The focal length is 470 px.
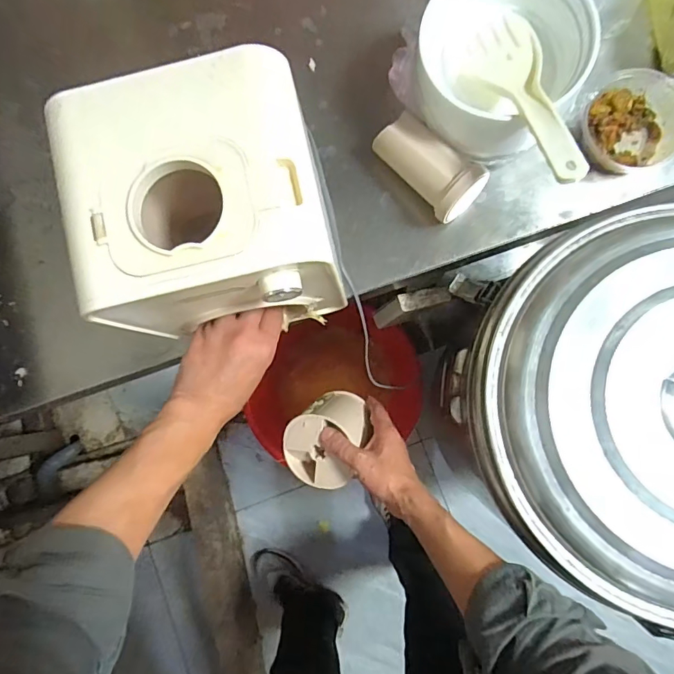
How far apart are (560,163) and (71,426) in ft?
4.577

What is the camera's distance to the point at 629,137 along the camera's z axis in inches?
22.23

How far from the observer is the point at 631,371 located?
0.554m

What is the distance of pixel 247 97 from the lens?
311mm

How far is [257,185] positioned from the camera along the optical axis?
303 mm

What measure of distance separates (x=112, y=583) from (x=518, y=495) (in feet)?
1.191

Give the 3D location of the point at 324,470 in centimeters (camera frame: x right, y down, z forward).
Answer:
(-1.6, 16.3, 57.5)

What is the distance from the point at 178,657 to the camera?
128.5cm

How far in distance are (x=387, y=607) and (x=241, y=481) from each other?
50.2 cm

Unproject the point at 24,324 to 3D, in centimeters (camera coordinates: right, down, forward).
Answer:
(-40.2, -1.5, 61.1)

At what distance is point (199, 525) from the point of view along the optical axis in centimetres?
115.2

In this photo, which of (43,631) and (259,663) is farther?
(259,663)

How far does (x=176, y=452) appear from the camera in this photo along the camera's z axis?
386 millimetres

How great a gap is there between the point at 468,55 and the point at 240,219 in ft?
1.232

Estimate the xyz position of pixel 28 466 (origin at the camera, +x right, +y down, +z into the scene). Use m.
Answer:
(-0.866, 0.362, 1.327)

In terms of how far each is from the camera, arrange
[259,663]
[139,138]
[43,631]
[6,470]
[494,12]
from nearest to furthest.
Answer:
1. [43,631]
2. [139,138]
3. [494,12]
4. [259,663]
5. [6,470]

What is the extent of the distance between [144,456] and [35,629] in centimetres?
12.9

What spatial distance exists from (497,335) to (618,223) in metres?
0.176

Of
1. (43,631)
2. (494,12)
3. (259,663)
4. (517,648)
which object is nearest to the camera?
(43,631)

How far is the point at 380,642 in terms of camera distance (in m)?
1.175

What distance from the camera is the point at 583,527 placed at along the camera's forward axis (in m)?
0.435

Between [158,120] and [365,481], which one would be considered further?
[365,481]

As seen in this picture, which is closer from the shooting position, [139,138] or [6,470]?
[139,138]
